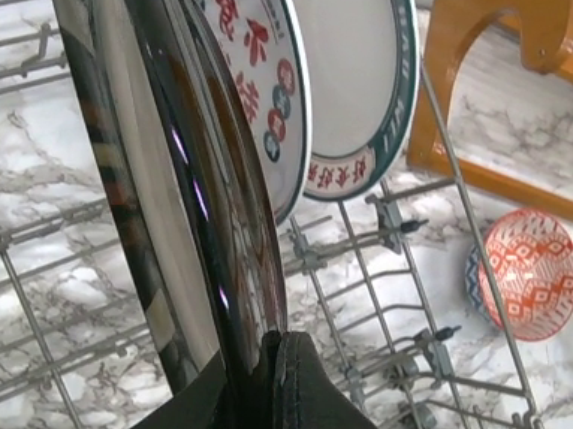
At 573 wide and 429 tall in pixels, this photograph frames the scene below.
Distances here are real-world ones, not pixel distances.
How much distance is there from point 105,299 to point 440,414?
1.038 feet

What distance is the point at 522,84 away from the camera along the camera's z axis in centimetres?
61.1

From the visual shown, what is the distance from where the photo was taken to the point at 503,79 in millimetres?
602

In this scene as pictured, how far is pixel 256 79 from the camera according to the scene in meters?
0.335

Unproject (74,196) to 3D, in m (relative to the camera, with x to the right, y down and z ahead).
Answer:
(-0.154, -0.012, 0.430)

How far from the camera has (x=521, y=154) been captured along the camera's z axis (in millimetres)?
599

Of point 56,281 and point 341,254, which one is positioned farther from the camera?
point 341,254

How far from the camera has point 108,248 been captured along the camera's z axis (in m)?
0.433

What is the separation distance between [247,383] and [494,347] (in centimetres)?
51.0

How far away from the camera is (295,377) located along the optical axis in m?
0.106

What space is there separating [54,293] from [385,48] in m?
0.278

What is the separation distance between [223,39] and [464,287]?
1.096ft

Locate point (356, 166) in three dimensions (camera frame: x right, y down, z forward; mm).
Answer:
(43, -29, 364)

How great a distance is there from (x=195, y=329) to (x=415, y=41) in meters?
0.203

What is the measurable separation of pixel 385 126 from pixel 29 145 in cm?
25.4

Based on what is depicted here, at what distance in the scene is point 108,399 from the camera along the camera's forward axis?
41.8cm

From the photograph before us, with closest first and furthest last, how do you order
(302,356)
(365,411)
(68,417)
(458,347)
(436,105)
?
(302,356) < (68,417) < (436,105) < (365,411) < (458,347)

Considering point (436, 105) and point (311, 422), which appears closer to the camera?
point (311, 422)

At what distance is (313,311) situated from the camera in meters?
0.488

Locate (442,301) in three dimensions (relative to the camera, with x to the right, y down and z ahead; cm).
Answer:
(14.5, 8.1, 54.0)

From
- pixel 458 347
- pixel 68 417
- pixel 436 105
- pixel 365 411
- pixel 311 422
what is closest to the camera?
pixel 311 422

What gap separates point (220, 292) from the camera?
0.099m

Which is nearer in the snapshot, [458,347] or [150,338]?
[150,338]
